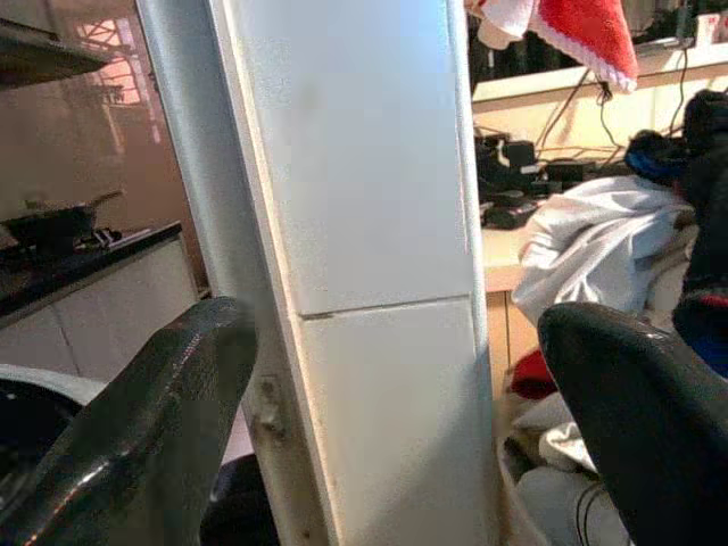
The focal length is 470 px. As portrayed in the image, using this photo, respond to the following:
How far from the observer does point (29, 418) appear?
23.8 centimetres

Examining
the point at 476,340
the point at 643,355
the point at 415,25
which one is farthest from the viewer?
the point at 476,340

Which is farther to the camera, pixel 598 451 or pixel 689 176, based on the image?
pixel 689 176

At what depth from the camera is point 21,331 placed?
3.202 feet

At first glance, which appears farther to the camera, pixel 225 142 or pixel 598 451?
pixel 225 142

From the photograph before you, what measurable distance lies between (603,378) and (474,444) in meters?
0.314

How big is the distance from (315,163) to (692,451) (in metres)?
0.269

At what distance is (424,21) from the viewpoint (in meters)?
0.277

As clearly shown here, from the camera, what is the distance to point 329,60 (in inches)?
11.10

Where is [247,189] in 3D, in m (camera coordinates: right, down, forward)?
(-0.077, -0.056, 0.296)

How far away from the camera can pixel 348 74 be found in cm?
28.5

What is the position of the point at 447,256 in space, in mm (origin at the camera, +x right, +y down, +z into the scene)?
(56, -14, 321)

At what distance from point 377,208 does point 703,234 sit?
0.627ft

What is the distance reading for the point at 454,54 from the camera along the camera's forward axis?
0.929ft

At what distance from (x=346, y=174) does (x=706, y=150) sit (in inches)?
9.49

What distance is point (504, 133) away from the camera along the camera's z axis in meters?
0.913

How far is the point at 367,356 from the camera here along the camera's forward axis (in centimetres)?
34.3

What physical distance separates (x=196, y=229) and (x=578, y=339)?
0.871ft

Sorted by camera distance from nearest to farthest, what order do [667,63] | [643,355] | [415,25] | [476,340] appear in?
1. [643,355]
2. [415,25]
3. [476,340]
4. [667,63]

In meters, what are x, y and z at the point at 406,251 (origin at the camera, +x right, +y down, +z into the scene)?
(0.027, -0.017, 0.319)

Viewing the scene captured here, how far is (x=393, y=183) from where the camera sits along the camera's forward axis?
305 millimetres

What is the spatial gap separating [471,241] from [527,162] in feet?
2.130

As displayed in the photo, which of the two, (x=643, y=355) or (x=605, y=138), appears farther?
(x=605, y=138)
